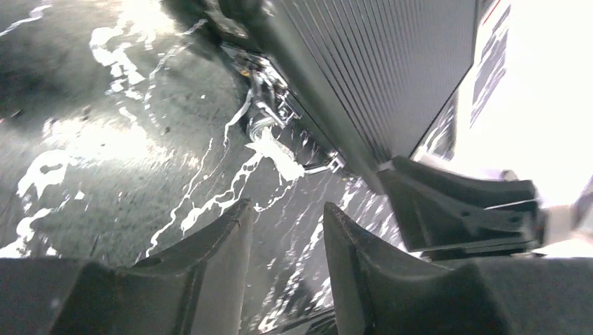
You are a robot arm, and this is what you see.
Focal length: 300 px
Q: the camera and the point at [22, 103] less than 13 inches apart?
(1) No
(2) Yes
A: 2
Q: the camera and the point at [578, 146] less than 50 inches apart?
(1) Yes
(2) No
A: 1
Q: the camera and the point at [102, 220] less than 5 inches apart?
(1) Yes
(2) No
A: 2
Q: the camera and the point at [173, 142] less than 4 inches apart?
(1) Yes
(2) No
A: 2
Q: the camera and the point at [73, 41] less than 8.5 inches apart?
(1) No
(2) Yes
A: 2
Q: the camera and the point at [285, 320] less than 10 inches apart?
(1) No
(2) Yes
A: 1
